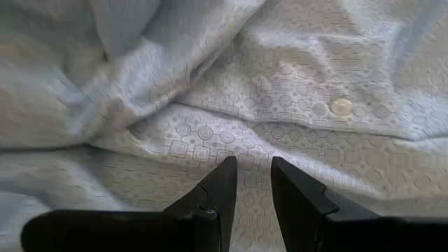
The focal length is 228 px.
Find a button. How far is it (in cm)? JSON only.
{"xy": [342, 107], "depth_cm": 13.2}
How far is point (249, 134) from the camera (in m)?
0.13
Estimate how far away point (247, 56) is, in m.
0.14
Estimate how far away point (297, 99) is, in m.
0.13
